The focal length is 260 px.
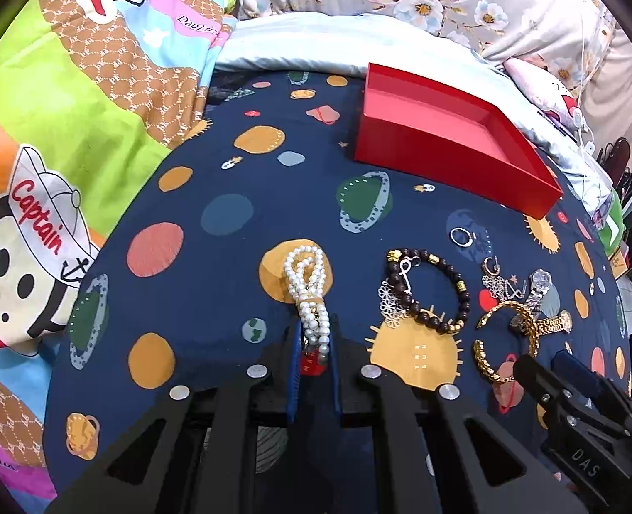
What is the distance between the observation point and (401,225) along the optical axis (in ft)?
0.624

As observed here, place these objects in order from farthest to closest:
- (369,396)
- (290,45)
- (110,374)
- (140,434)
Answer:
(290,45)
(110,374)
(369,396)
(140,434)

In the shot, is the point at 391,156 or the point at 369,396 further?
the point at 391,156

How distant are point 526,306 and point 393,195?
0.153 meters

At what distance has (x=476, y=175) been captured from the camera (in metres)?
0.200

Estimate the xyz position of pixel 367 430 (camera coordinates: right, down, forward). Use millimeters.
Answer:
(28, 93, 112)

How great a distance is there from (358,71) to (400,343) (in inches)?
16.49

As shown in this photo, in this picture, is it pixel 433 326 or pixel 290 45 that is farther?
pixel 290 45

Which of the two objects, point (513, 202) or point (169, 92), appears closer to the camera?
point (513, 202)

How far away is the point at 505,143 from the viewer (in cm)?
28.8

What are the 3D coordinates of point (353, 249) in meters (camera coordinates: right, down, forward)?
(0.026, -0.005, 0.174)

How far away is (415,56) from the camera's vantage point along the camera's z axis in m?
0.471

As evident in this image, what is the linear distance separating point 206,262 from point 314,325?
9.1 centimetres

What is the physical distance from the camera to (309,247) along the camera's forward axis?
0.156 m

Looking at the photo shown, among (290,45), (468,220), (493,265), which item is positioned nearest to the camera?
(493,265)

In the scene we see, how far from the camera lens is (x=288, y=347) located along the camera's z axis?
0.281 ft

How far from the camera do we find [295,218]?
0.184 meters

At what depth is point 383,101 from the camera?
1.053 ft

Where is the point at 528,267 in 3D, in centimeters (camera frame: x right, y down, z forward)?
(20.3, 1.1, 18.1)

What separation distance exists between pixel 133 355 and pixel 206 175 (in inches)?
6.25

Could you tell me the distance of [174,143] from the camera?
0.910 ft

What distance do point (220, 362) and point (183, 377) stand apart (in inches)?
0.98

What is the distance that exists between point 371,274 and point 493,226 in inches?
5.74
